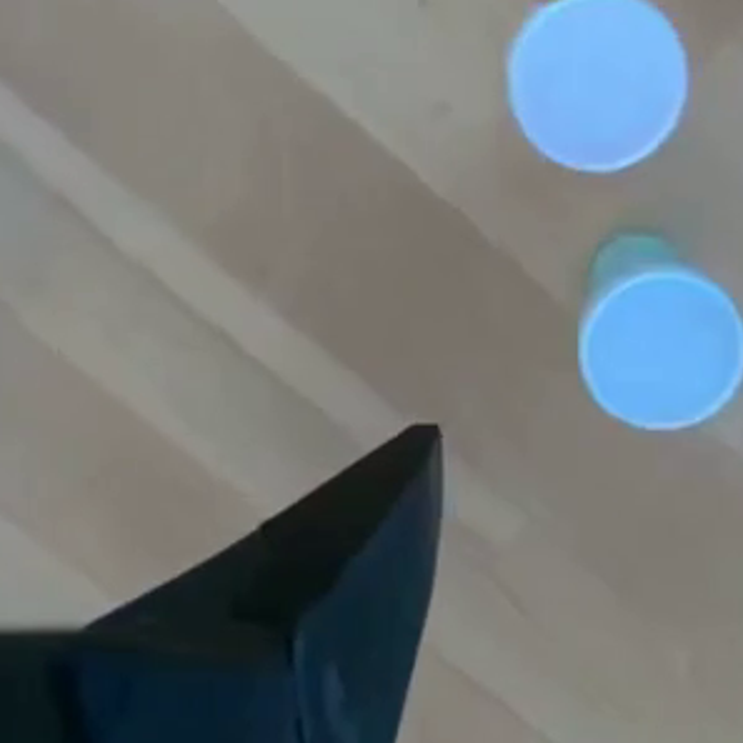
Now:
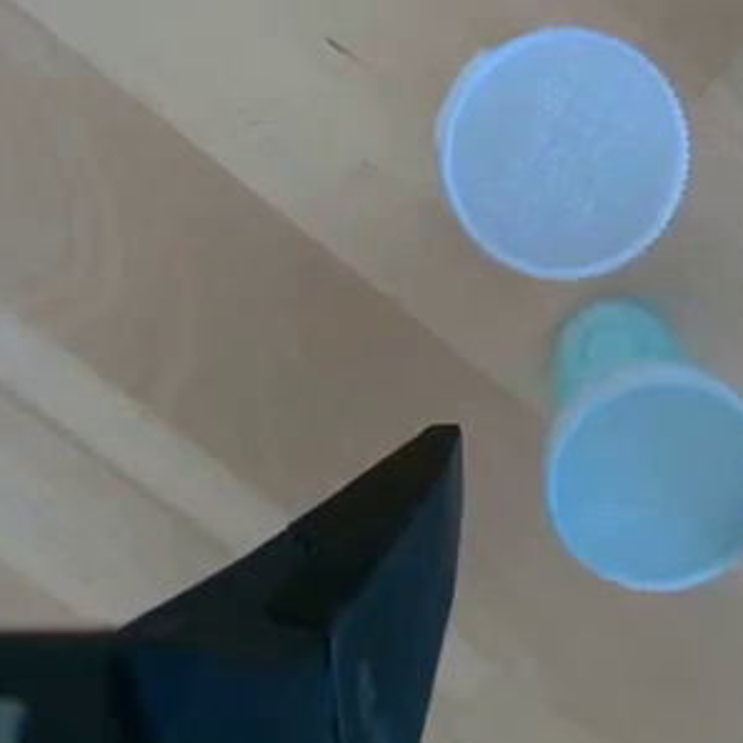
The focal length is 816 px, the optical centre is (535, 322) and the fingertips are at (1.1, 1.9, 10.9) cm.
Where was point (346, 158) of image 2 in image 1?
[429, 97]
